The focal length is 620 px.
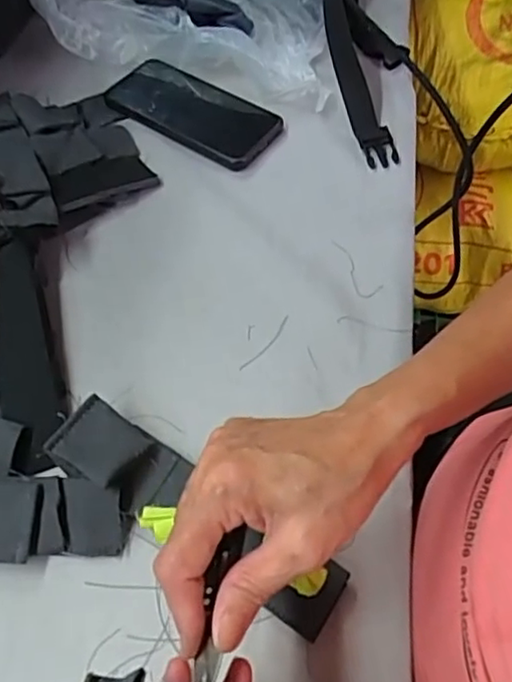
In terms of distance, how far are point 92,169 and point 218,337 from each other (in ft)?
0.643

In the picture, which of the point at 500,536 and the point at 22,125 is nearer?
the point at 500,536

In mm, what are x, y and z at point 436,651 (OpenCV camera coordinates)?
(97, 166, 340)

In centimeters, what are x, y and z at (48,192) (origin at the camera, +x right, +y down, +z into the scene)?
(-16.5, -11.9, 49.6)

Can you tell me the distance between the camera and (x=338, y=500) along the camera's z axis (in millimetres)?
271

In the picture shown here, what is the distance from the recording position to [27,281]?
46.9cm

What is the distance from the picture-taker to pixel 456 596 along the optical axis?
0.331 m

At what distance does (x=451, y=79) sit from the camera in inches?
32.24

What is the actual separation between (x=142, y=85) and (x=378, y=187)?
25.7cm

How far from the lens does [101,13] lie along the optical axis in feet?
1.953

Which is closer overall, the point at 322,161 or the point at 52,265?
the point at 52,265

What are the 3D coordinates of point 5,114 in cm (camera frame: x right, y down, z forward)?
(-22.0, -20.0, 54.6)

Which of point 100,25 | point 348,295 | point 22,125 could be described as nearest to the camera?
point 348,295

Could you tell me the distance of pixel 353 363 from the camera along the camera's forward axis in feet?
1.515

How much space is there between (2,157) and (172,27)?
0.690 ft

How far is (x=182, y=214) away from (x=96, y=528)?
0.868ft

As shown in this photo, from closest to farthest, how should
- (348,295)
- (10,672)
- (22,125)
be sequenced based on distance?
1. (10,672)
2. (348,295)
3. (22,125)

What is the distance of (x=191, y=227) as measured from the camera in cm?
52.1

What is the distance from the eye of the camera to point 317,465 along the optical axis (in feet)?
0.899

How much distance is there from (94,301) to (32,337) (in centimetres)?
5.3

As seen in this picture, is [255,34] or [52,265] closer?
[52,265]

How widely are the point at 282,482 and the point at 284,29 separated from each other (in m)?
0.493

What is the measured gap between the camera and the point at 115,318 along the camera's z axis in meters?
0.466
